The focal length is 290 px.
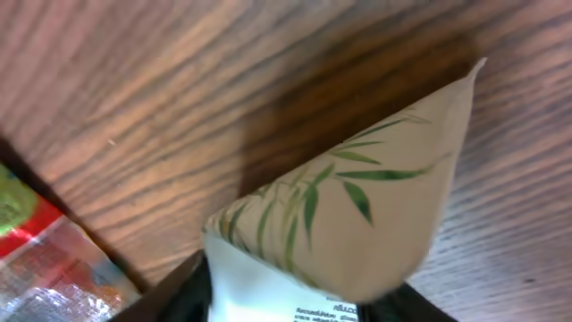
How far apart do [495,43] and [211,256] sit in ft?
0.33

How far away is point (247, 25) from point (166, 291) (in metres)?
0.08

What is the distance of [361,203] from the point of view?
69mm

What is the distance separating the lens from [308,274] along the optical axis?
67 millimetres

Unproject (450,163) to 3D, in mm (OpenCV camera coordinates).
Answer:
(41, 1, 71)

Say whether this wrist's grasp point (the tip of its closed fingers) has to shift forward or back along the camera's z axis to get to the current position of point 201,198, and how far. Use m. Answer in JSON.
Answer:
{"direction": "forward", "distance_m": 0.027}

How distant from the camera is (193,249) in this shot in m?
0.14

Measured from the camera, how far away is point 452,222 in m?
0.10

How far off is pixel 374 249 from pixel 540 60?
0.07 m

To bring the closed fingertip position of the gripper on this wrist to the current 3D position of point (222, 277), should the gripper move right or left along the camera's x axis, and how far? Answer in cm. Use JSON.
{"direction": "left", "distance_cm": 1.8}

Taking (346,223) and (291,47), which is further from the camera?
(291,47)

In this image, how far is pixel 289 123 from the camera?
0.330 ft

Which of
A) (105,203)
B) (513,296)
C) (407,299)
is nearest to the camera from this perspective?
(407,299)

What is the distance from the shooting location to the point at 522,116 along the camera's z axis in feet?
0.28

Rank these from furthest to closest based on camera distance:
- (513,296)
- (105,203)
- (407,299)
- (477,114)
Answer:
(105,203)
(513,296)
(477,114)
(407,299)

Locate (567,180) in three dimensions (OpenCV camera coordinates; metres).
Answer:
(0.087, 0.006, 0.088)

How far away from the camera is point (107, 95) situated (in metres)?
0.11

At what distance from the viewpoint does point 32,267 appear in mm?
124

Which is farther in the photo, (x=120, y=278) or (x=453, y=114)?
(x=120, y=278)

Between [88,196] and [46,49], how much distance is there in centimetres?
6.5

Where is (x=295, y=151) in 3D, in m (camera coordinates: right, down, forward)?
(0.004, -0.003, 0.104)

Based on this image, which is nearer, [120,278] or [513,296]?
[513,296]

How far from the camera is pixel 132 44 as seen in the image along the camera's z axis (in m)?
0.10

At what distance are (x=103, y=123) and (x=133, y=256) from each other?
0.07 metres

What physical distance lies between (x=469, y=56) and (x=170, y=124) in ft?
0.33

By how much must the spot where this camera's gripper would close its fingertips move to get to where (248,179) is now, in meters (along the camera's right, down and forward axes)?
(-0.013, -0.027, 0.018)

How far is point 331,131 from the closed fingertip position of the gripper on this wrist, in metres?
0.05
